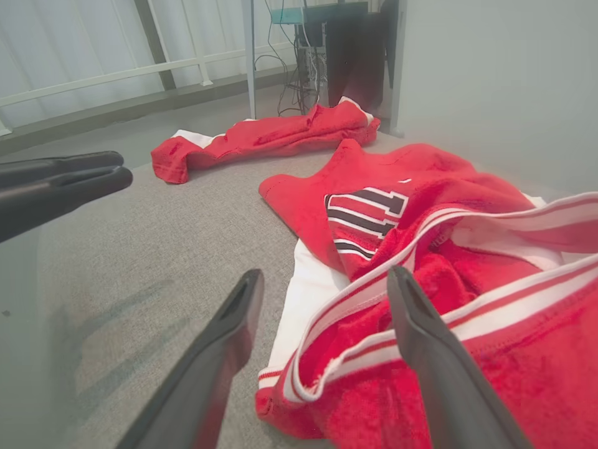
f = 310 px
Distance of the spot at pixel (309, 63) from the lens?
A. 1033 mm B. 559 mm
A
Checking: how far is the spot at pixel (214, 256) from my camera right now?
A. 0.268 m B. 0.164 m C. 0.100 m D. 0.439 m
A
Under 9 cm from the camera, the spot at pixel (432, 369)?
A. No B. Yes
B
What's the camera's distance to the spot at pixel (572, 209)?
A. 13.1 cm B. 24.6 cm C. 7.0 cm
A
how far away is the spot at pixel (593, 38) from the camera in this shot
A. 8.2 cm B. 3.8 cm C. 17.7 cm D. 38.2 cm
D
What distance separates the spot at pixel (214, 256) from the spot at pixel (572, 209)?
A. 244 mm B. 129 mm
A
